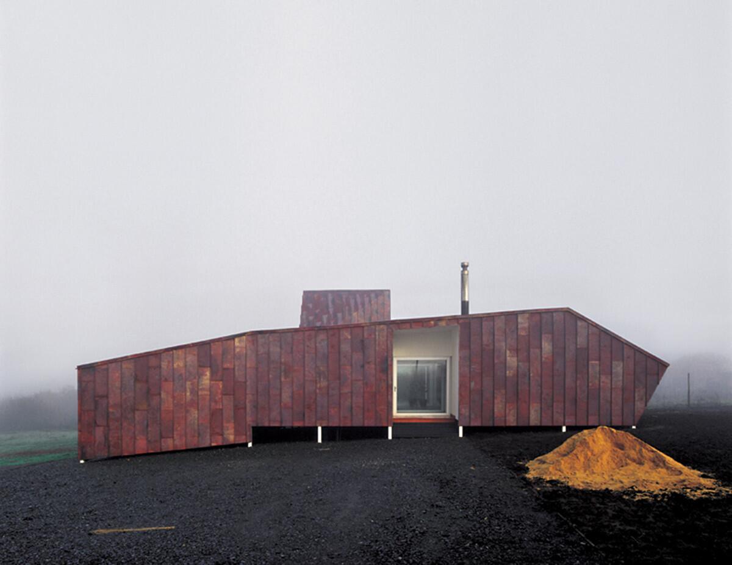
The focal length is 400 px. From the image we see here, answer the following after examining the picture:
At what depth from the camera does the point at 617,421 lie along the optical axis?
12.6 m

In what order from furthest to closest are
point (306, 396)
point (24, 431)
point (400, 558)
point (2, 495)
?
point (24, 431) → point (306, 396) → point (2, 495) → point (400, 558)

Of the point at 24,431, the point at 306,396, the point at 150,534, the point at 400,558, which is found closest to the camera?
the point at 400,558

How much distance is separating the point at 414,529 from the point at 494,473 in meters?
3.36

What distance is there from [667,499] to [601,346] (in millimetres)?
6301

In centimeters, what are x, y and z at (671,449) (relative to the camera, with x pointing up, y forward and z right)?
(-442, 1062, 811)

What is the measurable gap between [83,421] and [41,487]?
232 centimetres

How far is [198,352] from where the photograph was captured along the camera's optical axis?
39.1ft

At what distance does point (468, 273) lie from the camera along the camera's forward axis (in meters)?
15.7

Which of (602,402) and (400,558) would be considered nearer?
(400,558)

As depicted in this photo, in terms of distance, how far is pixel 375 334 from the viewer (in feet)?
41.2

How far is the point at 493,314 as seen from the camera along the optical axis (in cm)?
1275

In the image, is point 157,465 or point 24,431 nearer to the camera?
point 157,465

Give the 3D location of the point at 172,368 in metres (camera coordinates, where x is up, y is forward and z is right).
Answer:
(-2.51, 11.74, -5.68)

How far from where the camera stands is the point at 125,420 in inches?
450

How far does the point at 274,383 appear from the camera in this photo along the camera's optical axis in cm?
1220

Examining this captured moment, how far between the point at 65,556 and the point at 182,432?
19.9 feet

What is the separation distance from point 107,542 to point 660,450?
489 inches

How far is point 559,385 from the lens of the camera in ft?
41.2

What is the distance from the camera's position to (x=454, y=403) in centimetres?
1373

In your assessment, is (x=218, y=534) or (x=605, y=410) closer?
(x=218, y=534)

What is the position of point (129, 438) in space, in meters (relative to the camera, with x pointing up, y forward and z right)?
(-4.45, 11.43, -6.76)

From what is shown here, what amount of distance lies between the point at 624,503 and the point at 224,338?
10.4 metres
